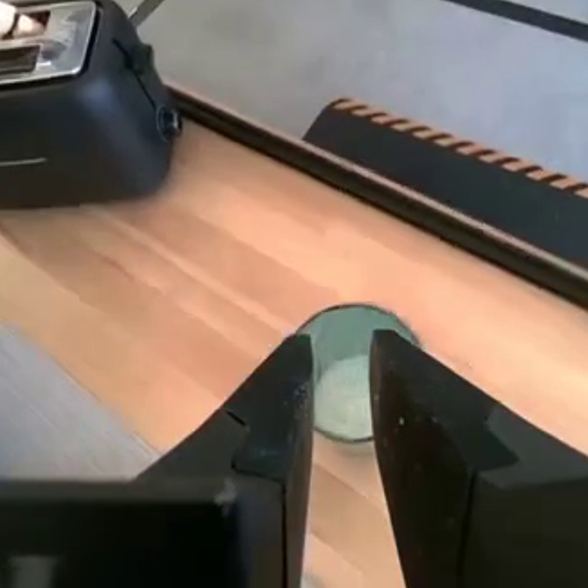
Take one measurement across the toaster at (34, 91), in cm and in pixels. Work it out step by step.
Actual size ≈ 20.6 cm
Edge pixels: (25, 4), (48, 207)
Apparent size = √((48 − 25)² + (207 − 4)²) = 204 px
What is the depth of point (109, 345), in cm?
58.2
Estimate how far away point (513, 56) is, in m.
1.729
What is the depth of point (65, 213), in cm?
66.7
